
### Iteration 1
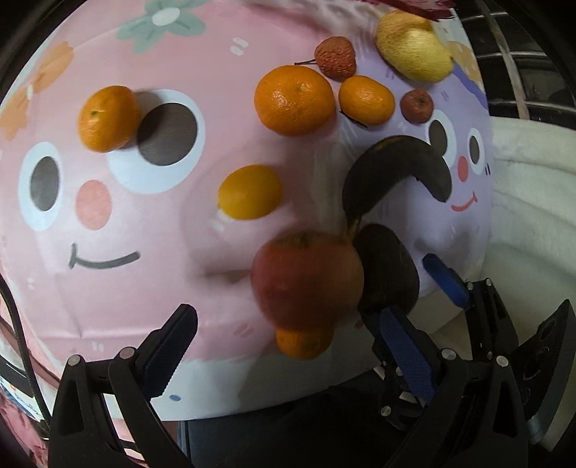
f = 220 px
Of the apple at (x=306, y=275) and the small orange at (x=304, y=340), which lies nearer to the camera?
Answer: apple
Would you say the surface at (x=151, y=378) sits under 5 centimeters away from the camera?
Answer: No
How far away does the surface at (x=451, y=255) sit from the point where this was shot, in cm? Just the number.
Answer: 23.3

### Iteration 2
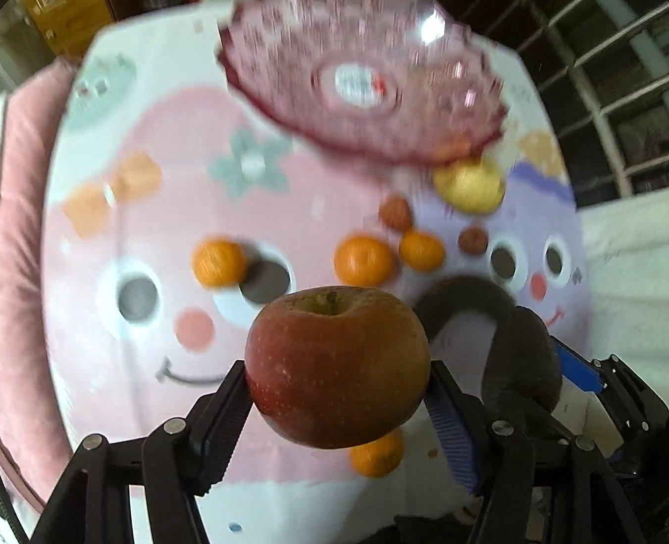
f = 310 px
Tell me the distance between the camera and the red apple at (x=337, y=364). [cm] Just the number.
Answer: 8.1
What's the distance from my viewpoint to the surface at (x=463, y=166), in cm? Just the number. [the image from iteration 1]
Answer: 19.6
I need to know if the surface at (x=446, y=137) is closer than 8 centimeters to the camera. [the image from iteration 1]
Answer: No
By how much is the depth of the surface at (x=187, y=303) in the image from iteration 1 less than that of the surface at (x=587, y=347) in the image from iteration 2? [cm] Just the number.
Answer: 17.8
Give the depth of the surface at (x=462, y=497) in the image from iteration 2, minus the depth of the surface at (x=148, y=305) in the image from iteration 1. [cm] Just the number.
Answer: 12.1
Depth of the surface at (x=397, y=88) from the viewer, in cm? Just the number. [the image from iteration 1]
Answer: 14.3
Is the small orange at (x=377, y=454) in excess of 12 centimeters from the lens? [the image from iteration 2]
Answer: Yes
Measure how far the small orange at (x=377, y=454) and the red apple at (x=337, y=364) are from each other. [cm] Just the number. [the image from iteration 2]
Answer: 17.9
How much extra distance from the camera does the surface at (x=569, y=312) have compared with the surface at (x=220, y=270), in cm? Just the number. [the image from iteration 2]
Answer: 11.3
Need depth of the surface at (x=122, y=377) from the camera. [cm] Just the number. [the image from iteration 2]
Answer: 20.3
